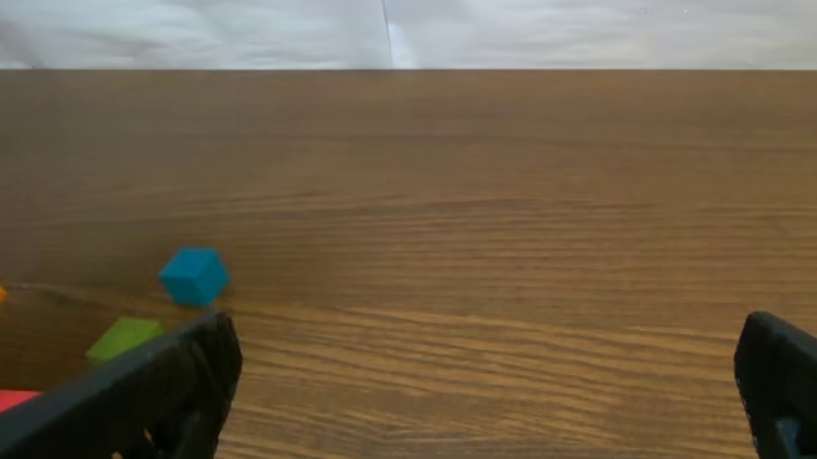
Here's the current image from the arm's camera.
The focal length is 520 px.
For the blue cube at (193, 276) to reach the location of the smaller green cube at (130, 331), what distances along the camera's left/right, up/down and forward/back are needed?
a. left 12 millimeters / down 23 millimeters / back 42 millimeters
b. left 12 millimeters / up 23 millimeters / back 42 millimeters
a. left 12 millimeters / down 23 millimeters / back 42 millimeters

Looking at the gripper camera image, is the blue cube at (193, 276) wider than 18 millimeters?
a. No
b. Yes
b. Yes

